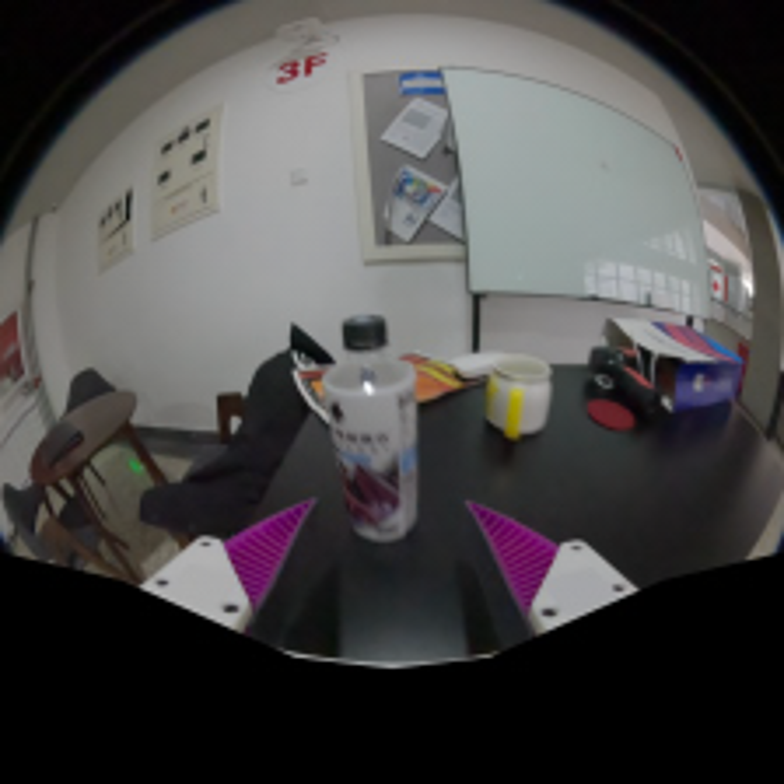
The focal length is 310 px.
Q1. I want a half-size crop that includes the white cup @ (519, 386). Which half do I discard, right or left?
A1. left

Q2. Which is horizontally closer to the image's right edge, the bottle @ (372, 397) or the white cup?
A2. the white cup

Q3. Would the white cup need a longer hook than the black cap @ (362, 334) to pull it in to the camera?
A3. yes

